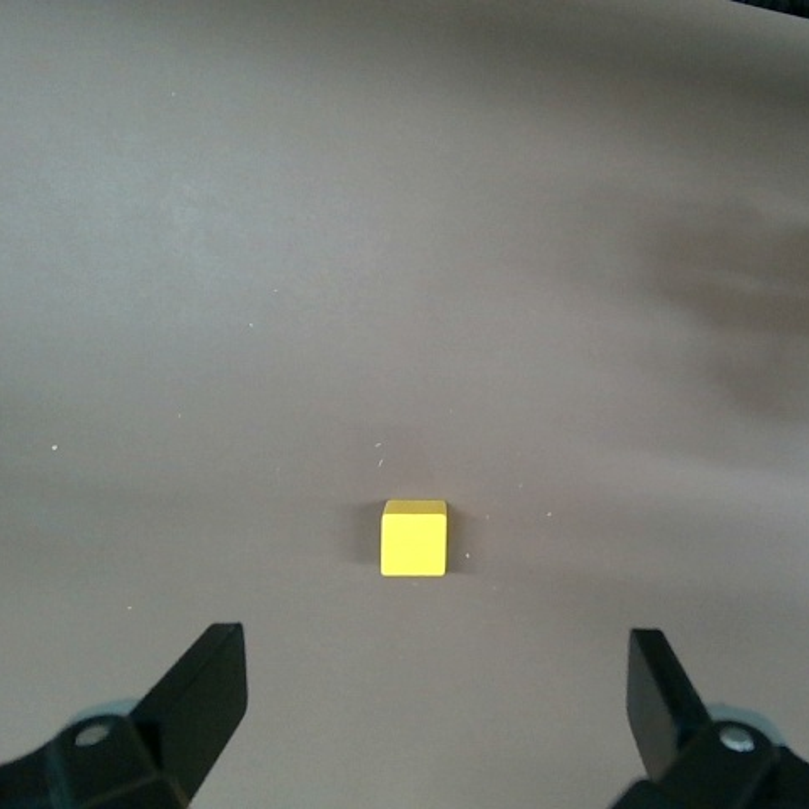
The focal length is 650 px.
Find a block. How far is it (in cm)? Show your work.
Location: (415, 538)
Edge pixels: (380, 538), (447, 538)
Apparent size = 447 − 380 = 67 px
Physical size ≈ 5.1 cm
Distance from the camera = focal length × physical size ÷ apparent size = 650 × 5.1 ÷ 67 = 49.5 cm
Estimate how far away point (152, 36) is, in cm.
50.5
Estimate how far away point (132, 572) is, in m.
0.544
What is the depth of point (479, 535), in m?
0.553
